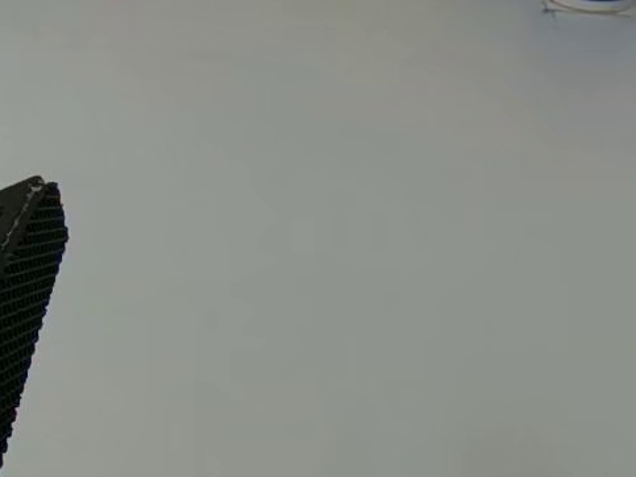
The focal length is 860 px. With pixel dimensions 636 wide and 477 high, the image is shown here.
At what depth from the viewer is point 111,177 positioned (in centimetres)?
35.8

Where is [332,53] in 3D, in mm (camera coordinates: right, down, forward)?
(7, -98, 454)

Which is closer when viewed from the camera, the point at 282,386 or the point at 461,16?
the point at 282,386

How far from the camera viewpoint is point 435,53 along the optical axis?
45.9cm

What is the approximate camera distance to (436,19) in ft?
1.616

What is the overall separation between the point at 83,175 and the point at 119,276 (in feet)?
0.220

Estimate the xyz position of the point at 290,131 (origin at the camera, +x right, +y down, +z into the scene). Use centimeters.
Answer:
(-1.3, -4.9, 39.3)

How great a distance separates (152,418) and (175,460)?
18 millimetres

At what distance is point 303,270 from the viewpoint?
317 millimetres

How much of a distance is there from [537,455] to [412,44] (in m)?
0.271

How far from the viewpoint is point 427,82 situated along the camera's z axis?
0.435 meters

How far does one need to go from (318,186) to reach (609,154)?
0.448ft

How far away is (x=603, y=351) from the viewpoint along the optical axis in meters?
0.292

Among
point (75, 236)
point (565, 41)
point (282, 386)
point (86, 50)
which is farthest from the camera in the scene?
point (565, 41)

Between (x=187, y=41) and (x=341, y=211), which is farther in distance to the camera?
(x=187, y=41)

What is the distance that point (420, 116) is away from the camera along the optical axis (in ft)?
1.334

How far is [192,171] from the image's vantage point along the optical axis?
0.363 m

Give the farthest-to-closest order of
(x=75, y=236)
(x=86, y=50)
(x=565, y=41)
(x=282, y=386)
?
(x=565, y=41) > (x=86, y=50) > (x=75, y=236) > (x=282, y=386)

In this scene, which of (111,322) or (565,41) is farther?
(565,41)

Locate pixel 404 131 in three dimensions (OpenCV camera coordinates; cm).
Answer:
(4.0, -5.0, 39.7)

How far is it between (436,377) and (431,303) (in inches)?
1.38

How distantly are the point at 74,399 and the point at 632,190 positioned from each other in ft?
0.801

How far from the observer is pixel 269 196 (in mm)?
352
